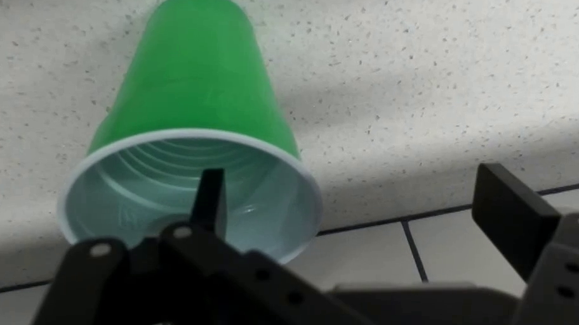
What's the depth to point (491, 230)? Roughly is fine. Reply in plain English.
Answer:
Somewhere near 15 cm.
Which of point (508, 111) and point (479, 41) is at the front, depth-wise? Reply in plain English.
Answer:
Point (479, 41) is closest.
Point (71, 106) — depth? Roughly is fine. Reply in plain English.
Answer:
Roughly 28 cm from the viewpoint.
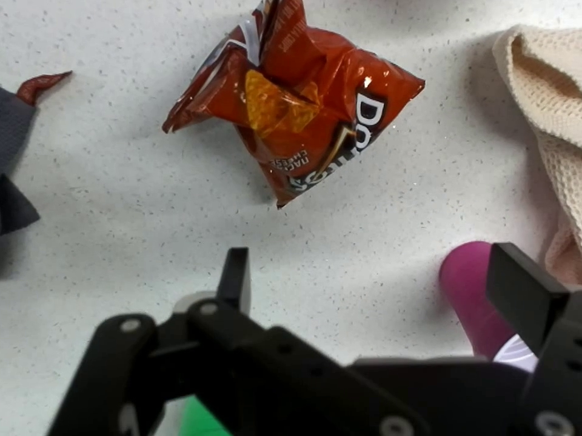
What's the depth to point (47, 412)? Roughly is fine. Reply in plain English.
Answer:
Somewhere near 43 cm.
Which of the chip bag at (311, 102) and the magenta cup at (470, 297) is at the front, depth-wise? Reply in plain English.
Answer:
The chip bag is closest.
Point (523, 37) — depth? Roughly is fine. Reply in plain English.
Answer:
Roughly 28 cm from the viewpoint.
